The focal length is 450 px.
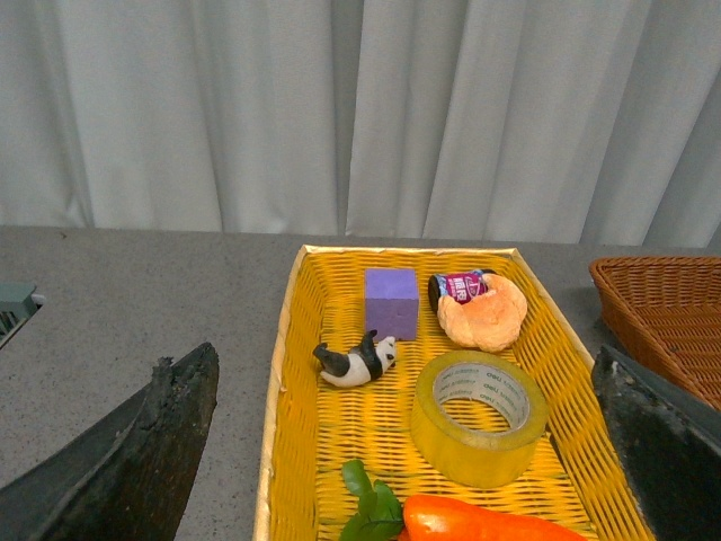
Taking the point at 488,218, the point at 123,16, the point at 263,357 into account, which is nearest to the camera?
the point at 263,357

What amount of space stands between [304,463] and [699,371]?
43.1cm

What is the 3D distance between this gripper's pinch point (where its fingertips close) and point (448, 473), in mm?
304

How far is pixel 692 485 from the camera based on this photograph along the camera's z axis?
0.240ft

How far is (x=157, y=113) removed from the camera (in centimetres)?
59.8

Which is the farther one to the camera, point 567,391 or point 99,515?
point 567,391

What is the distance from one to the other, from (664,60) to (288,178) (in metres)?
0.540

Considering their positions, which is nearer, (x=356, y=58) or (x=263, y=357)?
(x=263, y=357)

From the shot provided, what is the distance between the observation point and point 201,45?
0.584 m

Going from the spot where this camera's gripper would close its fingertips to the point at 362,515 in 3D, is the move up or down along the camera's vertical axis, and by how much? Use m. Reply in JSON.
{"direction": "down", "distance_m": 0.148}

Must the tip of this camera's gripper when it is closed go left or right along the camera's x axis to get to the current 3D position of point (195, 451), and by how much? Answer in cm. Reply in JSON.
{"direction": "left", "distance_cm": 4.3}

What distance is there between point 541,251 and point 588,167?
0.465 ft

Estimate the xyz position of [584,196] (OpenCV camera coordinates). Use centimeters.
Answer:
(35.0, -12.6, 69.7)

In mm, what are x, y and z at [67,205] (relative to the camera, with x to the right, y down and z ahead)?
(-456, -112, 693)

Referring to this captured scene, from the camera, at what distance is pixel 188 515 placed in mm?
339

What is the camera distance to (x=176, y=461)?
0.081 m

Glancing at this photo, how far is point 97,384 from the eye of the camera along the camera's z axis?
17.38 inches

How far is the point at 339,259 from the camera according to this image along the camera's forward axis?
22.35 inches

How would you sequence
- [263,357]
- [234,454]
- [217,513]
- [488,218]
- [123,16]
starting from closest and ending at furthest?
[217,513], [234,454], [263,357], [123,16], [488,218]

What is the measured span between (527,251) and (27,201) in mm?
777

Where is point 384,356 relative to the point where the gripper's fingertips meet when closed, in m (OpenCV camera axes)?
(0.014, 0.060, 0.344)

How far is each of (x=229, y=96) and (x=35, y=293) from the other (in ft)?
1.179

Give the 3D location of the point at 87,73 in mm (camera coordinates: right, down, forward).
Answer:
(-358, -267, 584)

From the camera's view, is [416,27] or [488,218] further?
[488,218]

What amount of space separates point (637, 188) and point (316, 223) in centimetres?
50.3

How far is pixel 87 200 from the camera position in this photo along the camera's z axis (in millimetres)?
694

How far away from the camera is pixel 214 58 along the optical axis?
0.597m
